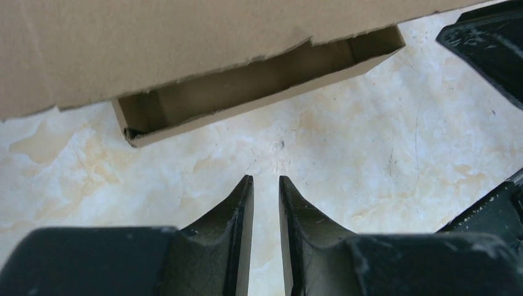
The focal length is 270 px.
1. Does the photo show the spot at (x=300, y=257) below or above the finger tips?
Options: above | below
below
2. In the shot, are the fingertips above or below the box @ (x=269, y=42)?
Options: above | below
below
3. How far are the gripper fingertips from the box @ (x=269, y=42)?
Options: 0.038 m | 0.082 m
0.082 m
